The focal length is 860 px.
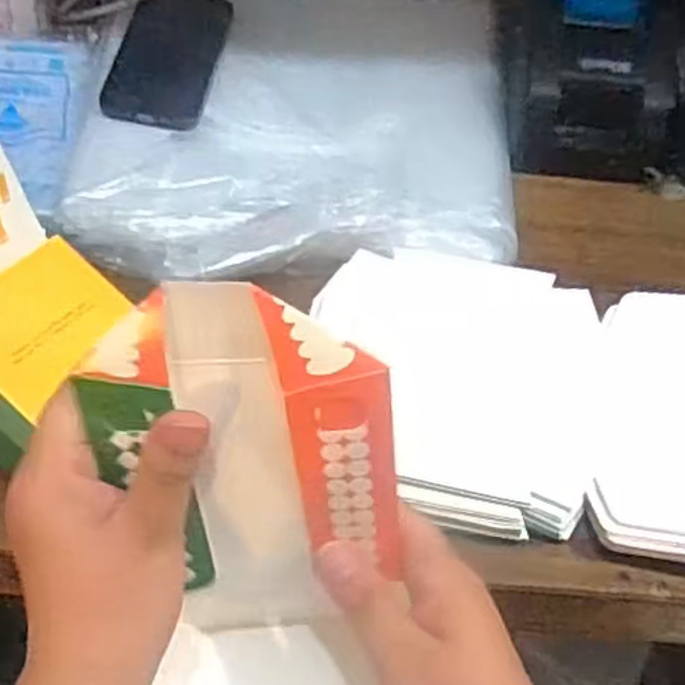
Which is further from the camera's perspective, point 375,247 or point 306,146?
point 306,146

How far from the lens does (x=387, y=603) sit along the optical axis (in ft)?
1.009

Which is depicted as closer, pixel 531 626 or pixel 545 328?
pixel 545 328

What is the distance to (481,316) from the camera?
560 millimetres

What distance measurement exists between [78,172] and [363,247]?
19.6 cm

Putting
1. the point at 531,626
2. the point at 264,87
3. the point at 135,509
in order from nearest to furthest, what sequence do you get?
the point at 135,509
the point at 264,87
the point at 531,626

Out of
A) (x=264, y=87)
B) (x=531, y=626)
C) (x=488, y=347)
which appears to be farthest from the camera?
(x=531, y=626)

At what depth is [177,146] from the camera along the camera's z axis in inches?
24.90

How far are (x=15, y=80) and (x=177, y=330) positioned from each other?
17.79 inches

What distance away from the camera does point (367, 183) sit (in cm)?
61.4

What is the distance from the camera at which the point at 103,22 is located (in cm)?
69.7

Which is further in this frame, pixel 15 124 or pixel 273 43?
pixel 273 43

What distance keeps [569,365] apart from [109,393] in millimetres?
337

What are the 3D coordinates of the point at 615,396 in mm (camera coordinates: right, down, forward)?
(165, 36, 530)

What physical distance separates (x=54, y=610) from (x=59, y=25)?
0.528 m

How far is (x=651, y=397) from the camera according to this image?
0.528 m

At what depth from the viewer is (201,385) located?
0.282 meters

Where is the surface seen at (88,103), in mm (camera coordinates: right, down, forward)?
(-182, -163, 651)

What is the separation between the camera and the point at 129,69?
65.5cm

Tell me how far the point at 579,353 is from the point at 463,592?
0.280m

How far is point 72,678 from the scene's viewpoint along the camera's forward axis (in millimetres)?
279

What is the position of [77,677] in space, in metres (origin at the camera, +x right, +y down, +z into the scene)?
(-0.093, 0.117, 0.279)

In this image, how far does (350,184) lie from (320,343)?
0.351m
